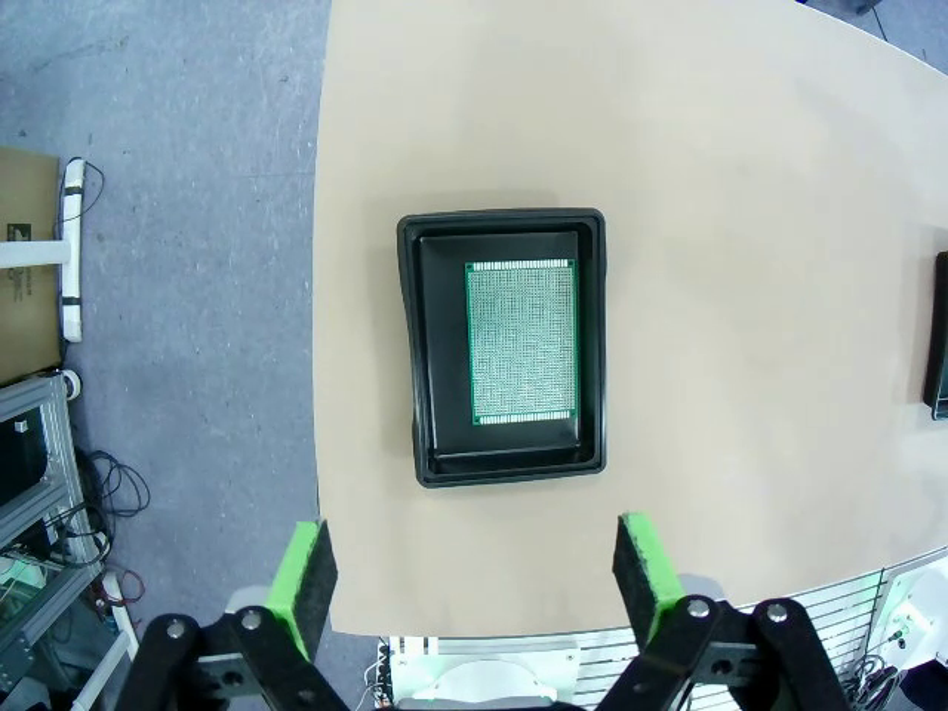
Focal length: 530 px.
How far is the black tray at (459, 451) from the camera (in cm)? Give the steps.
True span ≈ 18.9 cm
Opposite edges: (499, 211), (516, 480)
Span in pixels = √((516 − 499)² + (480 − 211)²) = 270 px
Depth = focal length × true span ÷ span in pixels = 530 × 18.9 ÷ 270 = 37.1 cm
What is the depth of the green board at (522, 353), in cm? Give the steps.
True span ≈ 11.9 cm
Opposite edges: (520, 262), (525, 422)
Span in pixels = √((525 − 520)² + (422 − 262)²) = 160 px
Depth = focal length × true span ÷ span in pixels = 530 × 11.9 ÷ 160 = 39.4 cm
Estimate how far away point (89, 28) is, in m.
1.003
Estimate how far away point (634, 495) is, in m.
0.423
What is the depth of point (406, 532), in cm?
41.3
